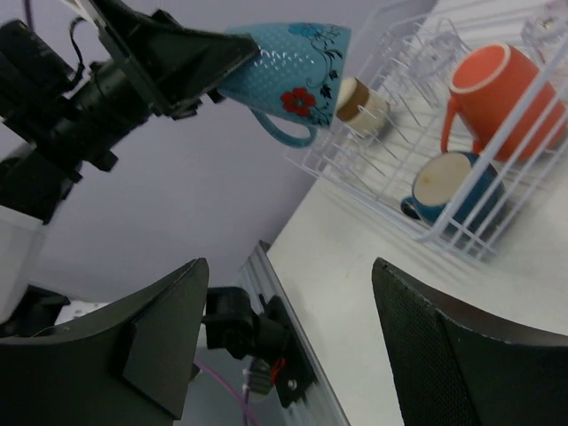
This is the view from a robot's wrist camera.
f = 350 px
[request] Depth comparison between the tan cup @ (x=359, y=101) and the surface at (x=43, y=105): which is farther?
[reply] The tan cup @ (x=359, y=101)
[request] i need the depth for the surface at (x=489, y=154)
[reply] About 28.5 centimetres
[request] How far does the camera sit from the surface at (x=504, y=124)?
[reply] About 28.3 centimetres
